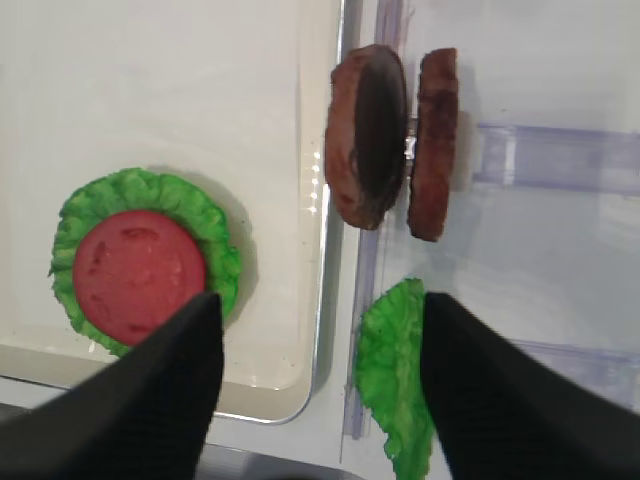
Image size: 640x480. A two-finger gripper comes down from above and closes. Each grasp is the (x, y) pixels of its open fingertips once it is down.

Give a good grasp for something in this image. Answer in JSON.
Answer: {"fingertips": [[388, 143], [474, 147]]}

